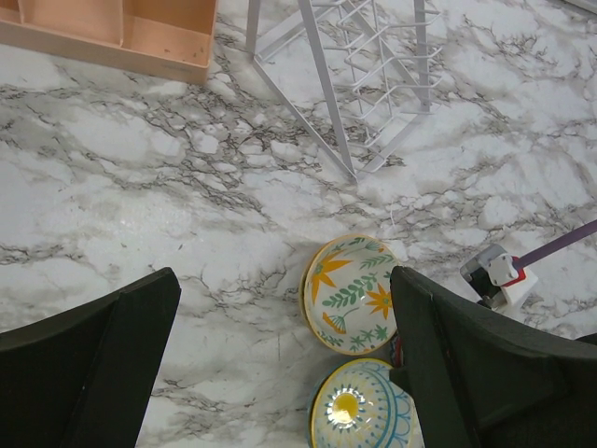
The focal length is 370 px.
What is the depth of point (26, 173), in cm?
35.0
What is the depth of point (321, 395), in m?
0.39
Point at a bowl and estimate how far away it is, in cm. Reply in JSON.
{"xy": [347, 301], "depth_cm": 42.4}
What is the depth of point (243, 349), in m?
0.40
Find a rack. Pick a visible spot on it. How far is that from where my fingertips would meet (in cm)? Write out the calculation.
Where the fingertips would meet: pixel (284, 274), depth ≈ 14.9 cm
Rack: pixel (395, 79), depth ≈ 49.7 cm
Forward = object depth - fingertip depth = 49.7 - 14.9 = 34.8 cm
Right of the fingertips ≈ 13.4 cm
Down from the fingertips ≈ -22.2 cm
Total distance = √(forward² + right² + down²) = √(34.8² + 13.4² + (-22.2)²) = 43.4 cm
